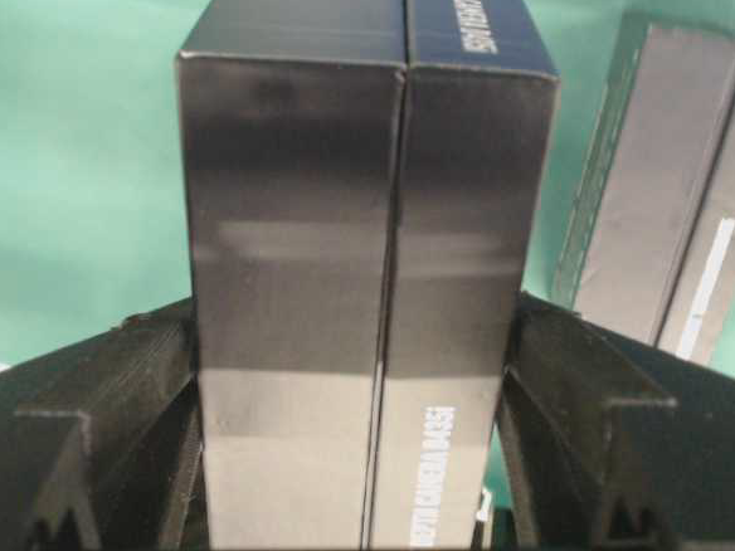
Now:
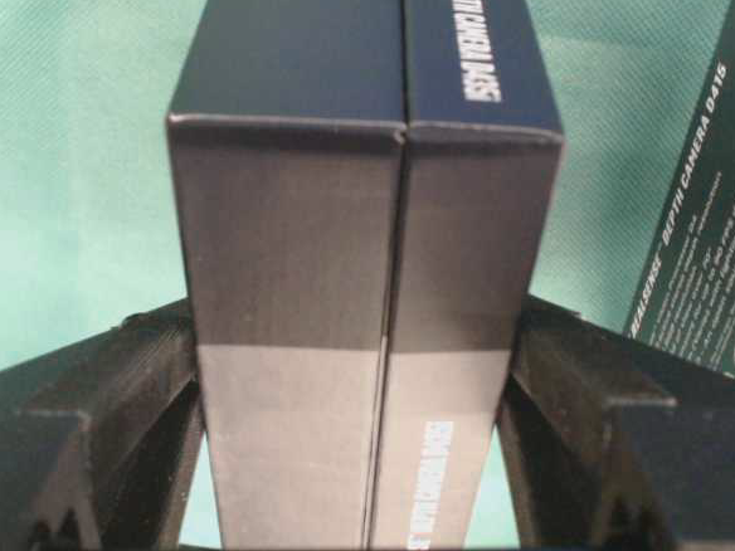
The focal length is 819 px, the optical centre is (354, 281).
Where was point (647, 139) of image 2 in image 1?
[572, 128]
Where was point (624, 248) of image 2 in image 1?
[560, 202]
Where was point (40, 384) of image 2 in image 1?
on the gripper
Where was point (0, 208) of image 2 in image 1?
[165, 160]
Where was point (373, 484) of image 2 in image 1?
moved
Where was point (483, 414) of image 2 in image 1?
moved
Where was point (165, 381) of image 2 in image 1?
on the gripper
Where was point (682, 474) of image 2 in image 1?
on the gripper
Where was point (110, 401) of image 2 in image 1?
on the gripper
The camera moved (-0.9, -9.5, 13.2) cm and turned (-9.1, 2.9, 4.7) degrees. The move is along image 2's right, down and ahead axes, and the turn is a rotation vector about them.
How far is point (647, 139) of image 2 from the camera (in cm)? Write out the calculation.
Same point in image 1: (572, 128)
Lens distortion: small
Corrected for the turn = (572, 128) rotated by (9.1, -2.9, -4.7) degrees = (518, -26)
Parallax in y = -26 - 139 = -165 px
Pixels from centre = -26 - 281 = -307 px
Depth = (focal length * move down - pixels from centre * move ahead) / parallax = (819 * (-9.5) - (-307) * 13.2) / (-165) = (-7780.5 - (-4052.4)) / (-165) = -3728.1 / (-165) = 22.6 cm
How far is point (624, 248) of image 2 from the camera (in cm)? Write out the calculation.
Same point in image 1: (560, 202)
Lens distortion: small
Corrected for the turn = (560, 202) rotated by (9.1, -2.9, -4.7) degrees = (509, 54)
Parallax in y = 54 - 248 = -194 px
Pixels from centre = 54 - 281 = -227 px
Depth = (focal length * move down - pixels from centre * move ahead) / parallax = (819 * (-9.5) - (-227) * 13.2) / (-194) = (-7780.5 - (-2996.4)) / (-194) = -4784.1 / (-194) = 24.7 cm
